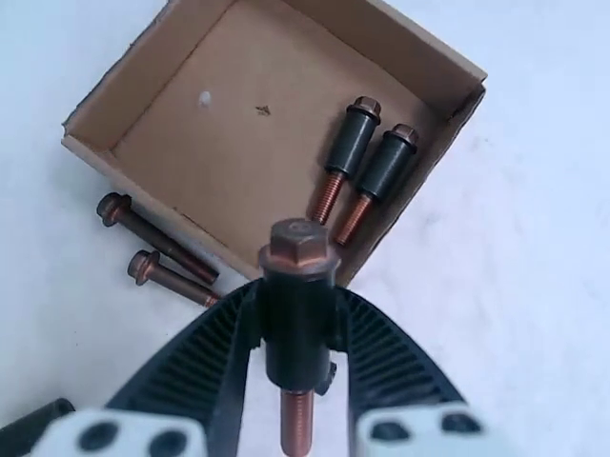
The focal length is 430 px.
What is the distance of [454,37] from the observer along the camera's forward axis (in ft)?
0.886

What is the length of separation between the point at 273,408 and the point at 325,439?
0.032 m

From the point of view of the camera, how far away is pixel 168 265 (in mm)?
252

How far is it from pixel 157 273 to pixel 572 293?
0.230 meters

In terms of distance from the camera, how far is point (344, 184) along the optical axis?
0.259 m

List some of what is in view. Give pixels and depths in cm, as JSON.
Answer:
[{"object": "sleeved bolt", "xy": [300, 245], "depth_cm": 10.8}]

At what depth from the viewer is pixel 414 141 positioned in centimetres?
25.0

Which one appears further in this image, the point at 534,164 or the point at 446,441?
the point at 534,164

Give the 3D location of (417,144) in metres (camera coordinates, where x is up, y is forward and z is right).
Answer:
(0.047, 0.261, 0.071)

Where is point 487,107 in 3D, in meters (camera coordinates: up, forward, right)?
(0.070, 0.265, 0.114)

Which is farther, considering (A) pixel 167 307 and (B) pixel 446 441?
(A) pixel 167 307

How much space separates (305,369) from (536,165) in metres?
0.207

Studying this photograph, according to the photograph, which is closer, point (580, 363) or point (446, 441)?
point (446, 441)

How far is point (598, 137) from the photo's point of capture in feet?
0.850

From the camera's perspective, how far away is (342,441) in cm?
23.4

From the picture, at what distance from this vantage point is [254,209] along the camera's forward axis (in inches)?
10.10

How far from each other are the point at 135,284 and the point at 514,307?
0.706 feet

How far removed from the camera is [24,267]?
25.6cm
